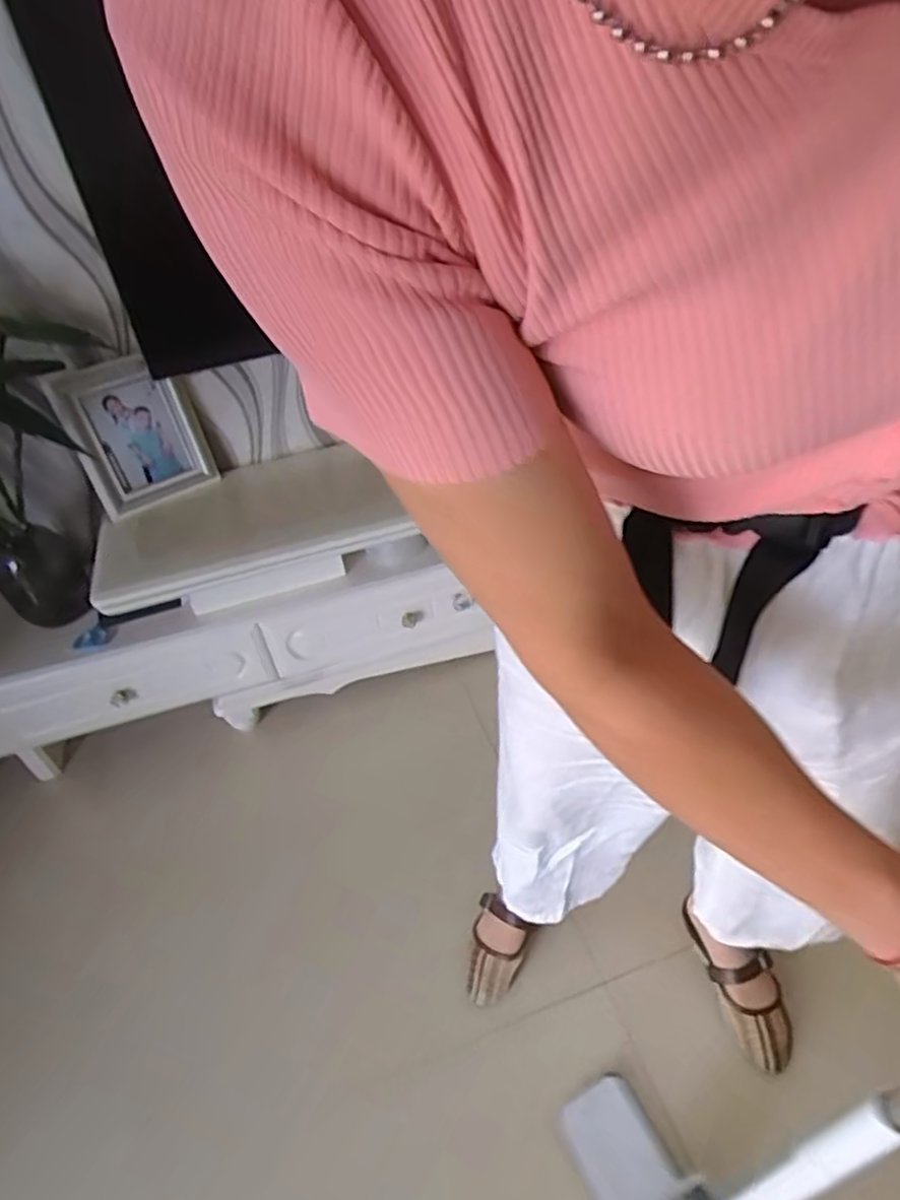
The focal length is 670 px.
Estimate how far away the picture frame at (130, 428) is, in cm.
131.2
